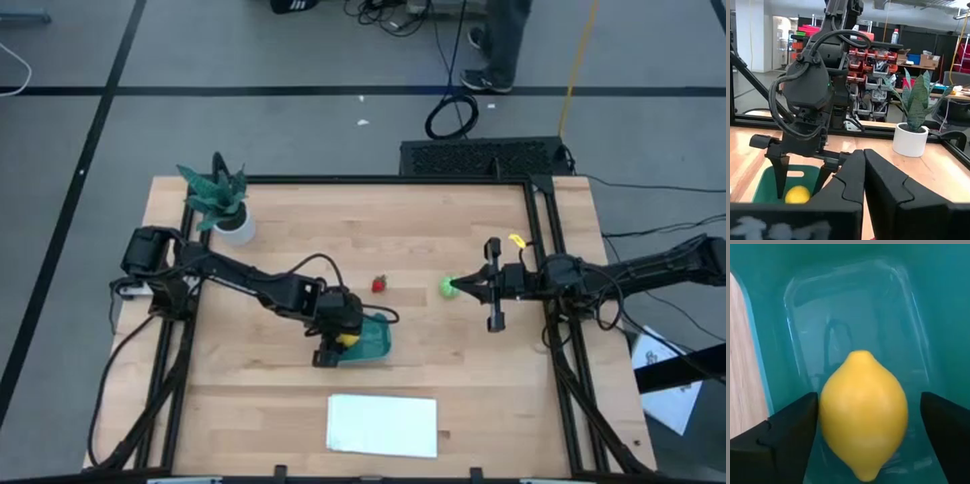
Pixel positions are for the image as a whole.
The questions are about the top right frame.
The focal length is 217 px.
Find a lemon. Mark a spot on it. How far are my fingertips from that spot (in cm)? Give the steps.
Where the fingertips would meet: pixel (862, 158), depth ≈ 10.9 cm
Lemon: pixel (797, 194), depth ≈ 35.9 cm
Forward = object depth - fingertip depth = 35.9 - 10.9 = 25.0 cm
Right of the fingertips ≈ -8.5 cm
Down from the fingertips ≈ 10.3 cm
Total distance = √(forward² + right² + down²) = √(25.0² + (-8.5)² + 10.3²) = 28.3 cm
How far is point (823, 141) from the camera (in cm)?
35.7
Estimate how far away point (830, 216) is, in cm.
3.4
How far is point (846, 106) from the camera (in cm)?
69.2
